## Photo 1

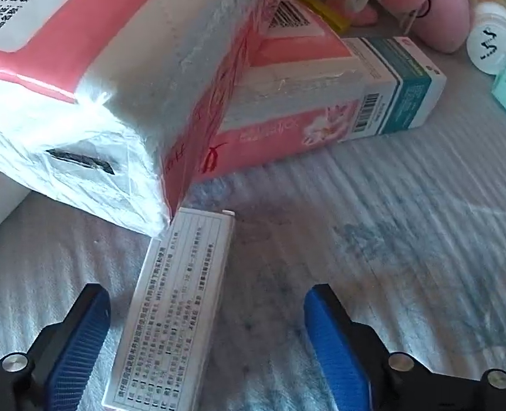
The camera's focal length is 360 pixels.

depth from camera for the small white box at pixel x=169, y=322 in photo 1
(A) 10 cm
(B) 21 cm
(A) 10 cm
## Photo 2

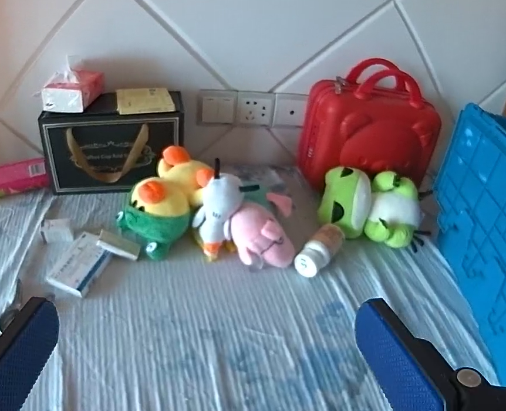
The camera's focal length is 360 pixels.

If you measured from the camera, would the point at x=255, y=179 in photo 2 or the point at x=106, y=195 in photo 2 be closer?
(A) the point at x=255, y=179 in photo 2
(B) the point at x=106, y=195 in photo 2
(B) the point at x=106, y=195 in photo 2
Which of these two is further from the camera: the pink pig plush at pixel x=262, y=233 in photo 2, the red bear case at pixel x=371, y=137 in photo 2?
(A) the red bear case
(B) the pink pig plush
(A) the red bear case
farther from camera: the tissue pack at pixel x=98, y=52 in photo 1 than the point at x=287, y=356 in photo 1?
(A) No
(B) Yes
(A) No
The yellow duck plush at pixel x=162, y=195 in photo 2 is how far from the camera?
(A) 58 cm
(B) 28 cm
(A) 58 cm
